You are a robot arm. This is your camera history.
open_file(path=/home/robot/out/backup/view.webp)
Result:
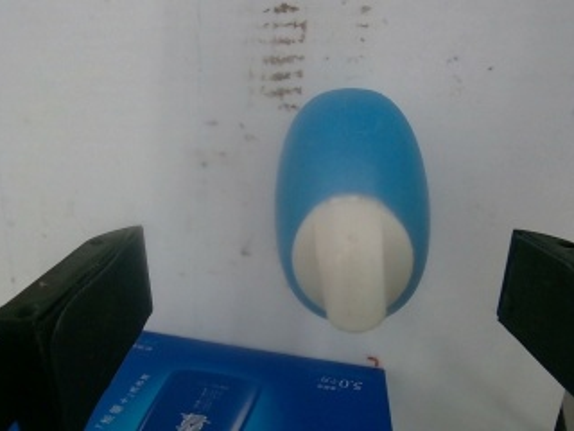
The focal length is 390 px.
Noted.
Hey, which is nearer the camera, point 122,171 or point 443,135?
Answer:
point 443,135
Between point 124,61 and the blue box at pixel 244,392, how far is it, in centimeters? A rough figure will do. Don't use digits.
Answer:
twenty-six centimetres
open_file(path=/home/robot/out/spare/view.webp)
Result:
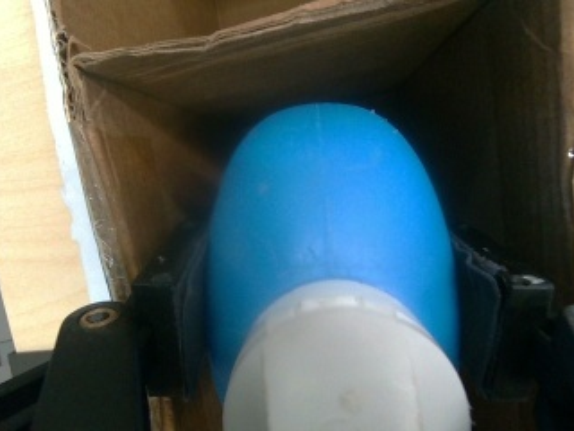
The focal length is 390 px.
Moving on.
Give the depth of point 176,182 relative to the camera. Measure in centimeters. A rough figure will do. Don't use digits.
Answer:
ten centimetres
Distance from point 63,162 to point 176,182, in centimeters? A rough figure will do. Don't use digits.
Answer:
twenty-one centimetres
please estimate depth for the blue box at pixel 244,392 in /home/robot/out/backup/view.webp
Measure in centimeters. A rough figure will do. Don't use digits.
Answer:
twenty-seven centimetres
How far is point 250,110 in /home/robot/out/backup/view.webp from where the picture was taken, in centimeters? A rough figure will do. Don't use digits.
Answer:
twenty-nine centimetres
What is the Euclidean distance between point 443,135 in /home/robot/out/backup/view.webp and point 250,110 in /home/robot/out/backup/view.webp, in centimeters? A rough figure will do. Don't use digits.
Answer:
fourteen centimetres
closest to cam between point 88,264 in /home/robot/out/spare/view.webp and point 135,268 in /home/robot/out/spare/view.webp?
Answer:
point 135,268 in /home/robot/out/spare/view.webp
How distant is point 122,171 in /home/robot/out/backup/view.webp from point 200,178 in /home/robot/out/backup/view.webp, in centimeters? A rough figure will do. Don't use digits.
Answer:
seven centimetres
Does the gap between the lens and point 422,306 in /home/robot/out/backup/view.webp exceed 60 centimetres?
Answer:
no
